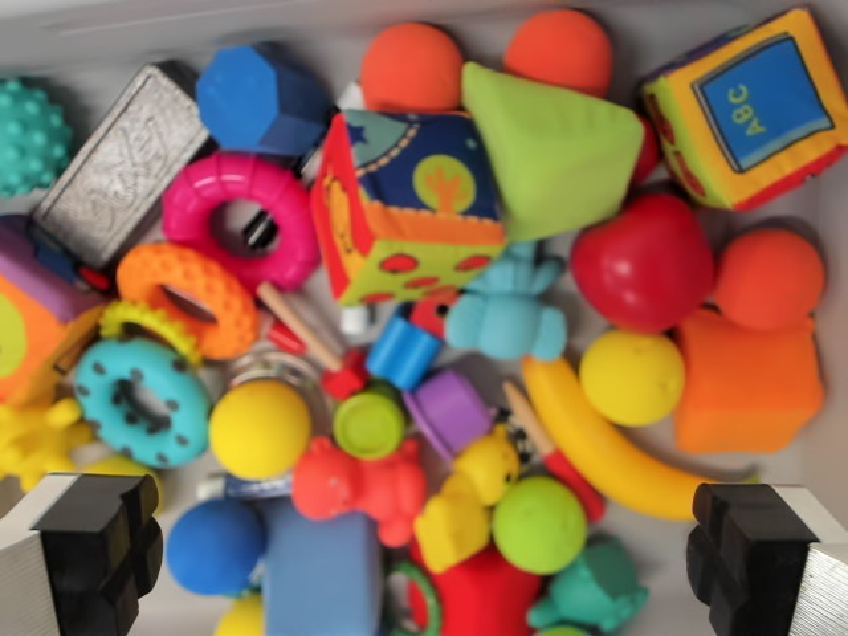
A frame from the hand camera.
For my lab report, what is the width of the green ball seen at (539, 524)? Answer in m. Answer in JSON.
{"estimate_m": 0.059}

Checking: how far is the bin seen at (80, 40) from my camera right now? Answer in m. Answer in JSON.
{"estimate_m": 0.345}

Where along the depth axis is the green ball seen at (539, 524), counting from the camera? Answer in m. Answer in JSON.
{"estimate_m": 0.430}

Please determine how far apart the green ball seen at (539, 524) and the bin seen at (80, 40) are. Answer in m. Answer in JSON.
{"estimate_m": 0.378}

